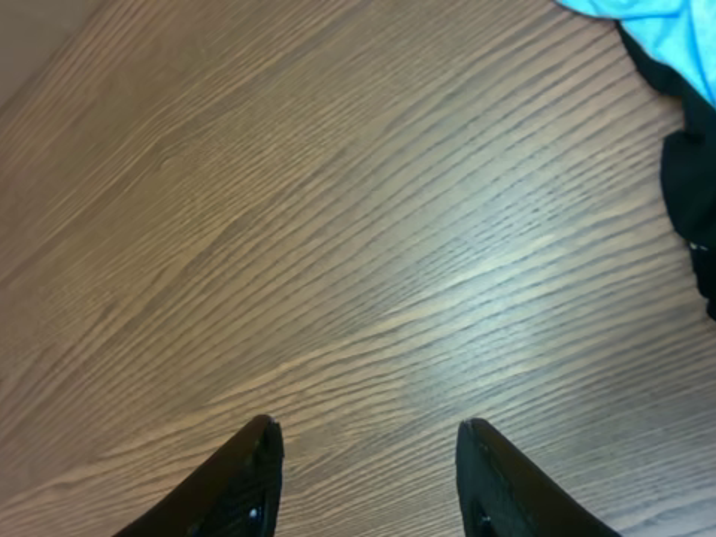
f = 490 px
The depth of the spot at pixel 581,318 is 28.4 cm.
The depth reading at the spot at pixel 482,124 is 30.7 cm.
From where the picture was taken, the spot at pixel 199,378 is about 40.3 cm away.
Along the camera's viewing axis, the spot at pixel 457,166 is 31.4 cm out.
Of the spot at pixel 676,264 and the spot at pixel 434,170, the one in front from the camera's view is the spot at pixel 676,264.
